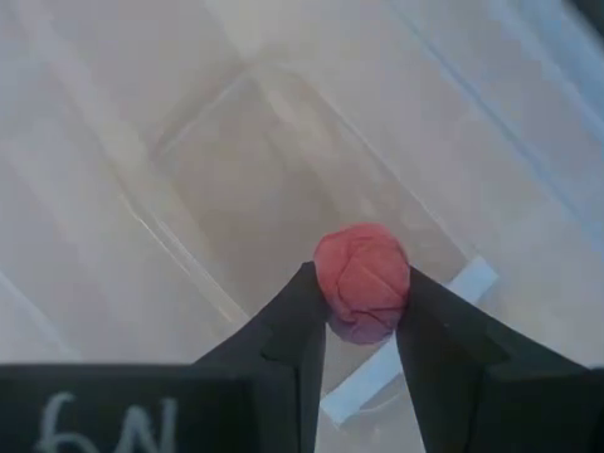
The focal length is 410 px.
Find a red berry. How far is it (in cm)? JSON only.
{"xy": [363, 277], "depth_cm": 9.5}
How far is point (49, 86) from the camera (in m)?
0.14
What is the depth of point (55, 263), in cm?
14.9
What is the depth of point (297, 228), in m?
0.14
